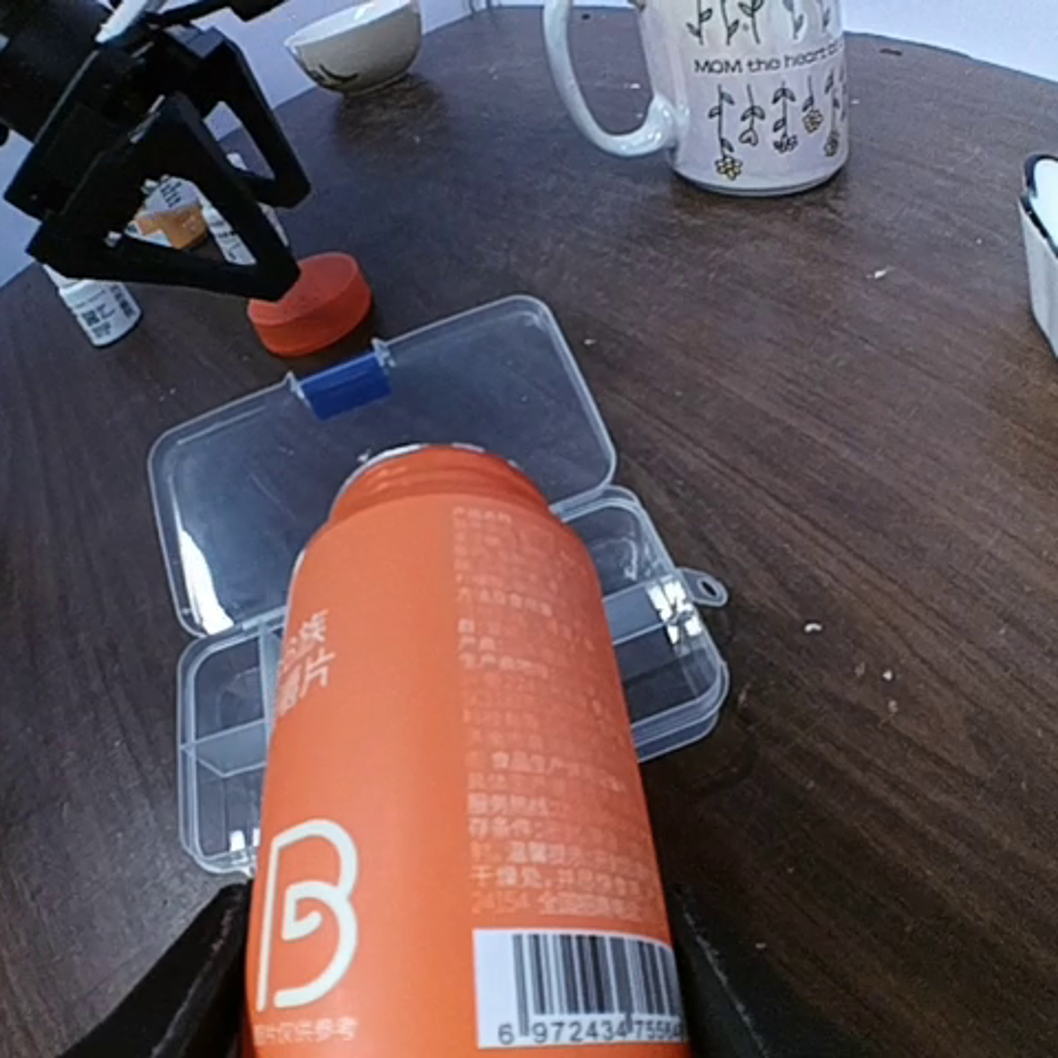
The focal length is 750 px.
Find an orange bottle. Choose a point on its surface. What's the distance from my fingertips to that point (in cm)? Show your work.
Where the fingertips would meet: pixel (459, 924), depth ≈ 9.2 cm
Orange bottle: pixel (459, 887), depth ≈ 6.5 cm
Ahead = object depth − fingertip depth = 6.5 − 9.2 = -2.7 cm
Right of the fingertips ≈ 0.0 cm
Down from the fingertips ≈ -2.0 cm
Distance = √(ahead² + right² + down²) = √((-2.7)² + 0.0² + (-2.0)²) = 3.4 cm
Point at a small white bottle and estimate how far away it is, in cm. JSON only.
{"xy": [106, 309], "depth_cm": 36.6}
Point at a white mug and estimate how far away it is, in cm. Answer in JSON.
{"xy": [748, 111], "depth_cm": 24.6}
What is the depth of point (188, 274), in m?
0.225
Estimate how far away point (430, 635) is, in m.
0.088
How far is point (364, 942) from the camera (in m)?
0.062
